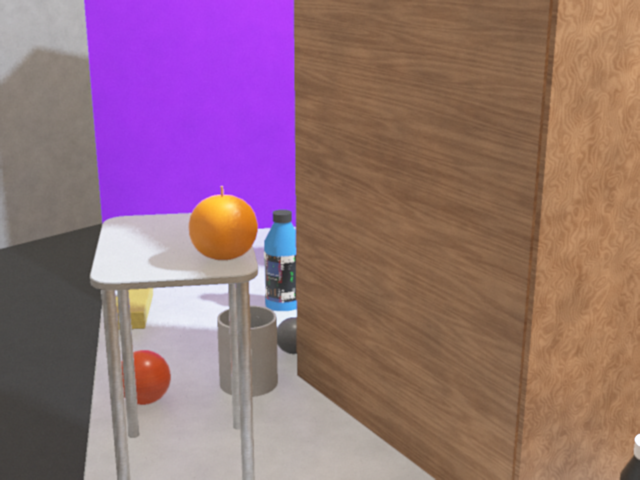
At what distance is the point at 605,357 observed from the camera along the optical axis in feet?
2.827

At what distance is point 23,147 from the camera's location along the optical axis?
4267 mm

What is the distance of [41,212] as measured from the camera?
4414 millimetres

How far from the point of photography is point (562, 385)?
83.7 centimetres

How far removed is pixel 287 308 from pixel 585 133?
70.1cm

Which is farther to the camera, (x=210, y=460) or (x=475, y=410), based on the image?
(x=210, y=460)

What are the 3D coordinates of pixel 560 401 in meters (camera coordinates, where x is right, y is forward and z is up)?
(0.227, 0.842, -0.152)

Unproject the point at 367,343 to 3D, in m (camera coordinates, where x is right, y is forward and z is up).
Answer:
(0.054, 1.015, -0.118)

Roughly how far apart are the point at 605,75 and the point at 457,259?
0.217m

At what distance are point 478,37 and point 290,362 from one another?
580mm

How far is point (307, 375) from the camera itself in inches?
45.27

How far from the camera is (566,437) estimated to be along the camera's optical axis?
863mm

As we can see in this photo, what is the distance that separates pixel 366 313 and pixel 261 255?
24.89 inches

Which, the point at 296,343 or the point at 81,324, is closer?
the point at 296,343

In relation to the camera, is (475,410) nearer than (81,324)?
Yes

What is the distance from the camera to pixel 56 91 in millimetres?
4325

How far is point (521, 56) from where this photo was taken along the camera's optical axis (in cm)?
73.8
